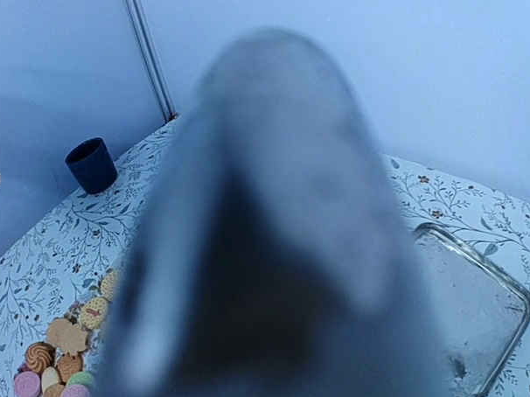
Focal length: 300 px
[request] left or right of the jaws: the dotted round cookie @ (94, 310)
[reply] left
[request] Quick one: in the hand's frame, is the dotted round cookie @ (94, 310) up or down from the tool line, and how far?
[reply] Down by 17.0 centimetres.
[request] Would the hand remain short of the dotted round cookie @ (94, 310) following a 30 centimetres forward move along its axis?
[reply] Nope.
